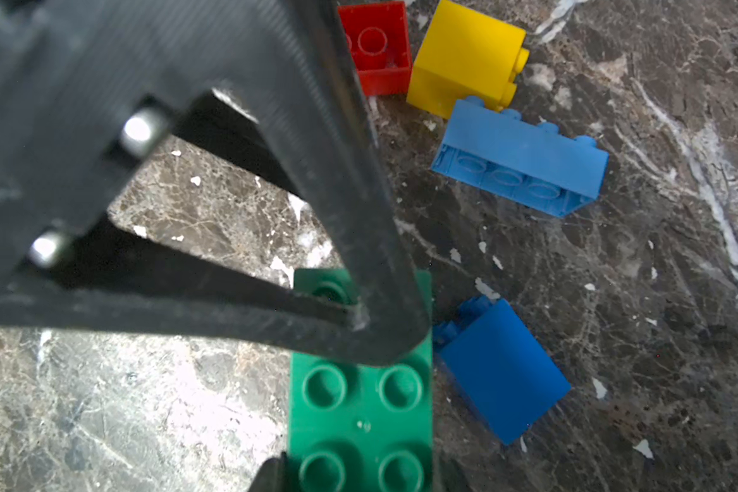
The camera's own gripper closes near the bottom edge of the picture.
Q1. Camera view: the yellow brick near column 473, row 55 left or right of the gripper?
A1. Right

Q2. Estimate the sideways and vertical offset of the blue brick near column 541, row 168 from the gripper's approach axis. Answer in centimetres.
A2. 7.4 centimetres to the right; 3.5 centimetres up

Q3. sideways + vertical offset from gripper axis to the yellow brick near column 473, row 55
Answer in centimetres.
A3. 4.9 centimetres to the right; 7.1 centimetres up

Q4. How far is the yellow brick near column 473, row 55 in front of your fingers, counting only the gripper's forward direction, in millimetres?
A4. Around 127 millimetres

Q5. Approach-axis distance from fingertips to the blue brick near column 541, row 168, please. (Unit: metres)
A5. Around 0.100 metres

